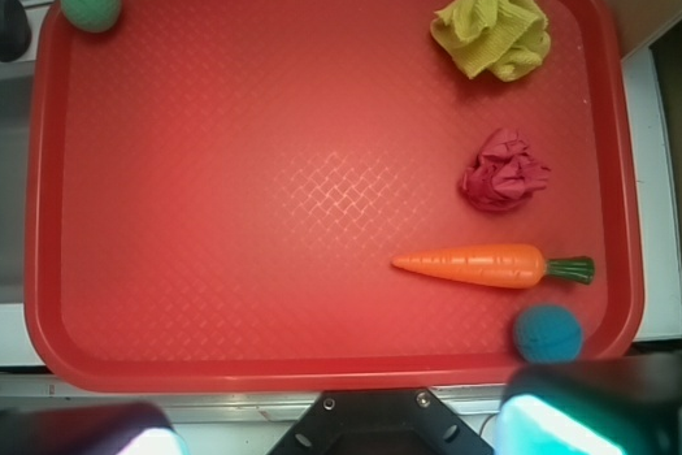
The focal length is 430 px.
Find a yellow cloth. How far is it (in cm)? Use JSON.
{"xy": [494, 30], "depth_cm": 25.5}
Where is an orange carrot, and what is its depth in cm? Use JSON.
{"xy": [478, 267], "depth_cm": 27.0}
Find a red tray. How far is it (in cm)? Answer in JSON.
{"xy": [239, 219], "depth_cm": 28.8}
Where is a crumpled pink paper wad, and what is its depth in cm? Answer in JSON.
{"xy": [504, 173], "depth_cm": 25.6}
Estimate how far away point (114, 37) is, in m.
0.29
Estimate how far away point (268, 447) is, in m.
0.28
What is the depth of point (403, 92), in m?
0.29
